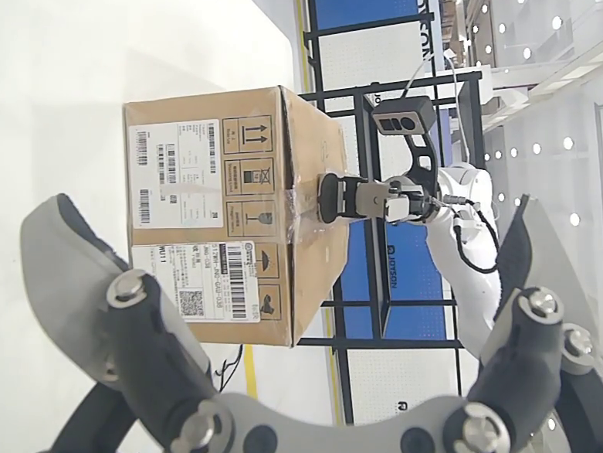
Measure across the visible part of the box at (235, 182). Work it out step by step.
Real size ~ 23.0 cm
Endpoints: (232, 92), (242, 342)
Size in pixels = sqrt((242 - 232)**2 + (342 - 92)**2) = 250 px
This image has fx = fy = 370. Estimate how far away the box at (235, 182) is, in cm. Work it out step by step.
Depth = focal length * real size / size in pixels = 370 * 23.0 / 250 = 34.0 cm
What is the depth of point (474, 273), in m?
0.48
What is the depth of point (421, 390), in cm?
316.5
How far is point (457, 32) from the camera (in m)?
5.23
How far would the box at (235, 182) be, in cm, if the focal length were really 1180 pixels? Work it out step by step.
Depth = focal length * real size / size in pixels = 1180 * 23.0 / 250 = 108.6 cm
